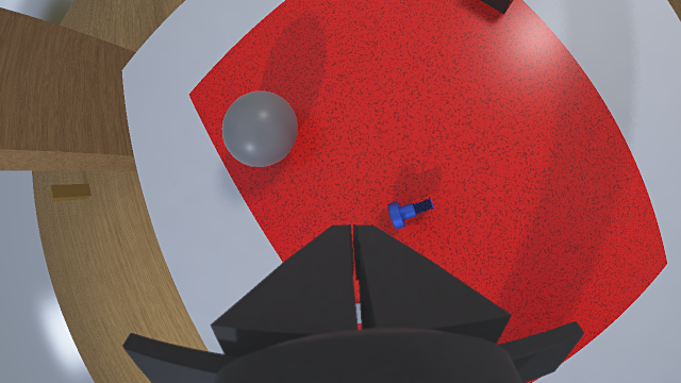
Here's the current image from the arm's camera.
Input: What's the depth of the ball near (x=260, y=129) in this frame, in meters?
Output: 0.199 meters.
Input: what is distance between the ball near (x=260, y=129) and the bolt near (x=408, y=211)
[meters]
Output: 0.131 meters.
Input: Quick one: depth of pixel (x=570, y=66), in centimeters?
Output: 18.0 centimeters.
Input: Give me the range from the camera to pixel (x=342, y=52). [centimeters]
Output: 24.1 centimeters.
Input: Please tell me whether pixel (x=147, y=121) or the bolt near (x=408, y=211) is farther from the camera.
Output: Pixel (x=147, y=121).
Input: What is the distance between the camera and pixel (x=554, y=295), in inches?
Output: 7.6 inches.
